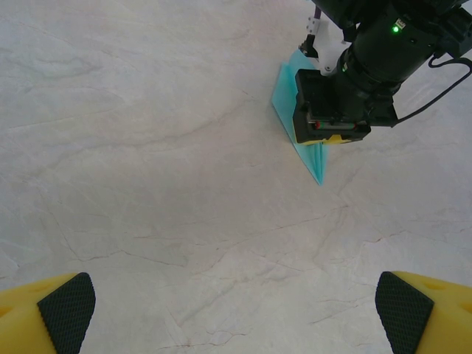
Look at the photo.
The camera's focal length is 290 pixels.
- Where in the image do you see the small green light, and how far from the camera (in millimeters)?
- [396, 28], 205 mm
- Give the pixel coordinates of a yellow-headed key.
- No yellow-headed key in view, so I can't say.
